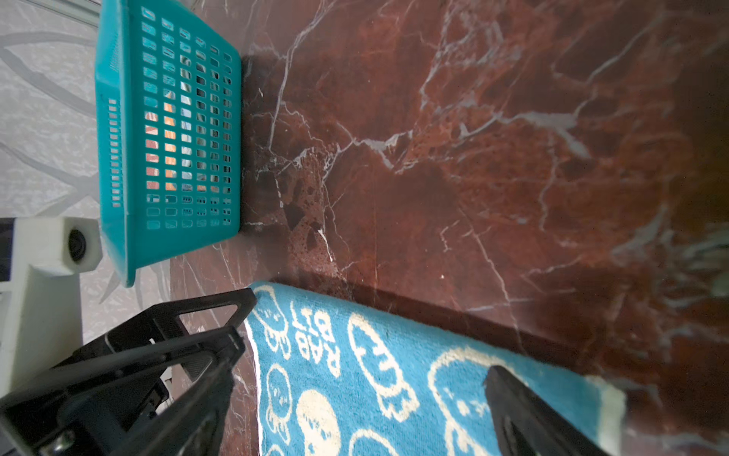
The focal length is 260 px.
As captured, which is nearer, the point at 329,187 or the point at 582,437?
the point at 582,437

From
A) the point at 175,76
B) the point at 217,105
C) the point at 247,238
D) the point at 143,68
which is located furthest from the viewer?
the point at 247,238

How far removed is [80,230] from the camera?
15.1cm

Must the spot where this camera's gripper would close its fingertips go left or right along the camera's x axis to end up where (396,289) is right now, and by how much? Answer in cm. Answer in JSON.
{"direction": "right", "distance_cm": 2.6}

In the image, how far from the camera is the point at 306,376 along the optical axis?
0.690 feet

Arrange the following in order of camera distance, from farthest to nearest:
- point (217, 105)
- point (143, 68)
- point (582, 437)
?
point (217, 105)
point (143, 68)
point (582, 437)

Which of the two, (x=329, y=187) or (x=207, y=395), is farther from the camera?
(x=329, y=187)

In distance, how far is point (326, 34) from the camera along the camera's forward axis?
0.19 m

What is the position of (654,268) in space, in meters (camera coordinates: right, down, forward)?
(0.100, 0.012, 0.086)

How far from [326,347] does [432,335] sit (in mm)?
89

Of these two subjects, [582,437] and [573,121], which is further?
[573,121]

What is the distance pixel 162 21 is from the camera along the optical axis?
21.2cm

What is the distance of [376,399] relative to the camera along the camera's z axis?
160mm

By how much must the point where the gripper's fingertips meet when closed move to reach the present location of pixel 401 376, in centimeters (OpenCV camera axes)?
(2.7, 2.6, 4.9)

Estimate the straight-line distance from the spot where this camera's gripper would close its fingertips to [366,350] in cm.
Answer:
6.7

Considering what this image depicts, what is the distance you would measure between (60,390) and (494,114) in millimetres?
211

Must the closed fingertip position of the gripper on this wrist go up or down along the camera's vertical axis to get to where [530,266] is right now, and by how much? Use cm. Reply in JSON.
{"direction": "up", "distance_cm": 3.6}

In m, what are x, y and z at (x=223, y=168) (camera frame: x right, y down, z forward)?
(-0.140, -0.061, 0.272)

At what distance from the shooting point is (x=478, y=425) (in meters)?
0.11

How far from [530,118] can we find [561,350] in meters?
0.09

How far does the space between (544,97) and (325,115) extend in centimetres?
13.7

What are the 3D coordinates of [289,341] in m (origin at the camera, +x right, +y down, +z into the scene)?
(-0.057, 0.091, 0.222)

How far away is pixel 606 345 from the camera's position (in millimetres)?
94

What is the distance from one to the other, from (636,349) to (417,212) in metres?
0.10

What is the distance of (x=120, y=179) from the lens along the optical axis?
438mm

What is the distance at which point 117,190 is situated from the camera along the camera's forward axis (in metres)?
0.44
